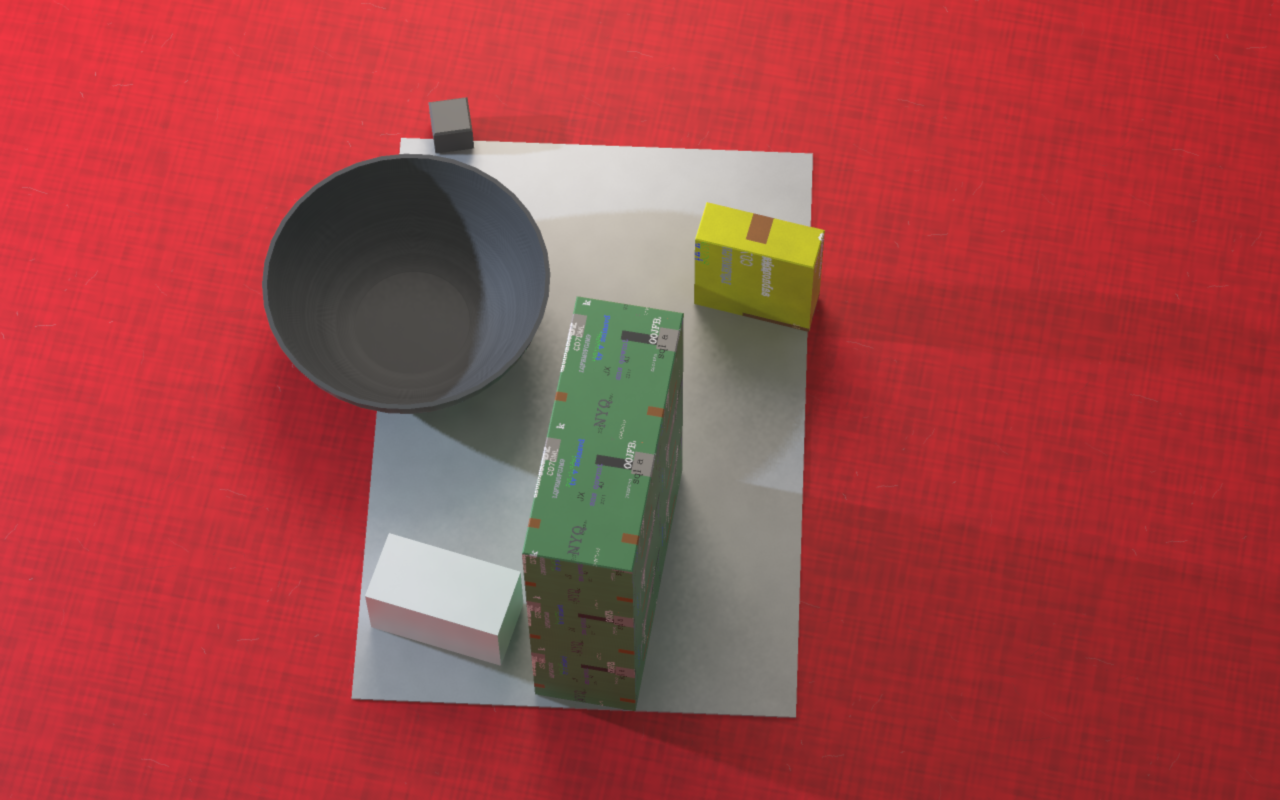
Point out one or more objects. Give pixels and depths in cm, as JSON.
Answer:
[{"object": "bowl", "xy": [406, 283], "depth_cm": 222.9}, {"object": "cube", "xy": [451, 125], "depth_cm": 225.5}]

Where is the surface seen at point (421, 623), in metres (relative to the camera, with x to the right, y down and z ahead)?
(-0.130, 0.133, 2.099)

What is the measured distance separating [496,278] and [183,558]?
26.4 cm

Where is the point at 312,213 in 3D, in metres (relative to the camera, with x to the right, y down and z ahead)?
(-0.204, -0.116, 2.201)

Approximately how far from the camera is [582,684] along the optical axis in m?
2.082

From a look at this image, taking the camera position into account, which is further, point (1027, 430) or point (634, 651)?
point (1027, 430)

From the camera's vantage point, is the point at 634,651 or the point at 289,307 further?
the point at 289,307

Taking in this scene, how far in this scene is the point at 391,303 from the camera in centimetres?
222.3

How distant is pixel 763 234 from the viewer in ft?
7.051

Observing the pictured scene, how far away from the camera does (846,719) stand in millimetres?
2106

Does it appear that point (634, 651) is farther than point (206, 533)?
No

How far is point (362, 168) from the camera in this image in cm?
220.1

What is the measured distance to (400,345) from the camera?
2.210m

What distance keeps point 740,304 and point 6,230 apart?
0.473 meters

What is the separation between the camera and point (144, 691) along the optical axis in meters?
2.117

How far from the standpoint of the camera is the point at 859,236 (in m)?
2.248

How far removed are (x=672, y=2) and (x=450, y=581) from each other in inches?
18.00

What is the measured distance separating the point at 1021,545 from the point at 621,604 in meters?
0.313
